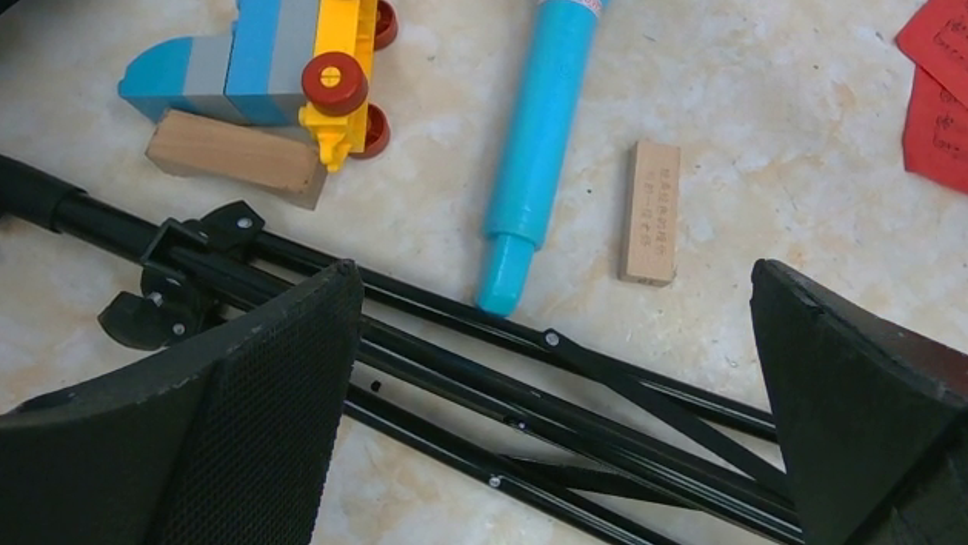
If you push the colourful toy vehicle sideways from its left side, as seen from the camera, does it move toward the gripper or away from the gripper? Toward the gripper
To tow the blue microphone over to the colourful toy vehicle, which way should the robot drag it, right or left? Left
